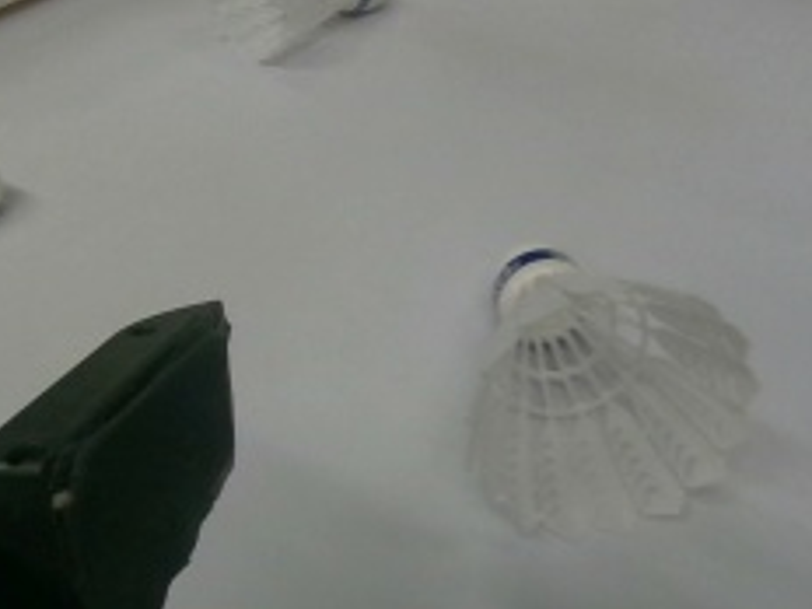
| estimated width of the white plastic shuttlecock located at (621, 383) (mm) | 65 |
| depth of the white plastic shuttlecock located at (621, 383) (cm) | 20 |
